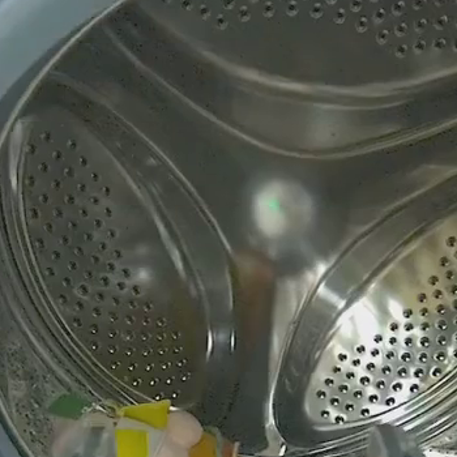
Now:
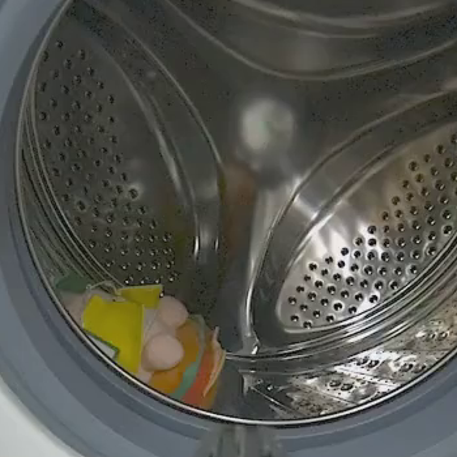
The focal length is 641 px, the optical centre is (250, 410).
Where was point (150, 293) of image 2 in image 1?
[157, 409]
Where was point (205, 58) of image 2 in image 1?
[209, 140]
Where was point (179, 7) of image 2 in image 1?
[176, 87]
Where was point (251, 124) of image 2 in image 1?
[264, 209]
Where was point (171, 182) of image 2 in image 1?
[178, 274]
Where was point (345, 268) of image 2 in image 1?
[379, 356]
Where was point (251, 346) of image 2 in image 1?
[278, 446]
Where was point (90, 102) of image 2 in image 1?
[84, 195]
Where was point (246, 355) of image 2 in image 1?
out of view
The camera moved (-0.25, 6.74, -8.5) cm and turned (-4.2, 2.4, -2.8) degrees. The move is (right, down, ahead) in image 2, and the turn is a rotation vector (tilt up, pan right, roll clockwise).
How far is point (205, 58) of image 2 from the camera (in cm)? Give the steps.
In image 1: (209, 140)
Lens distortion: too large to triangulate
Depth ≈ 60.5 cm
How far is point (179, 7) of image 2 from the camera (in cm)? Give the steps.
In image 1: (176, 87)
Lens distortion: too large to triangulate
Depth ≈ 58.4 cm
